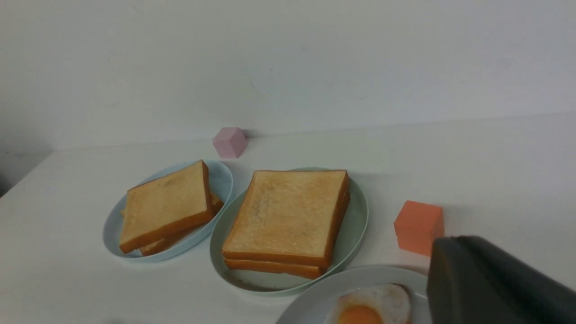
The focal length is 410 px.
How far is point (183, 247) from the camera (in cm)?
49.6
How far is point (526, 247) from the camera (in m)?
0.372
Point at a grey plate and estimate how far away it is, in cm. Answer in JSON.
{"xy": [308, 308], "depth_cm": 37.9}
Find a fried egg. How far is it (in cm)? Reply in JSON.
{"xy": [376, 304], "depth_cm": 35.9}
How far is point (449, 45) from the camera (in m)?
0.488
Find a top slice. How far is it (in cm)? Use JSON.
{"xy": [168, 207], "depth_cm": 52.4}
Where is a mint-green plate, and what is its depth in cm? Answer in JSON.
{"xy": [264, 284], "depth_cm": 42.5}
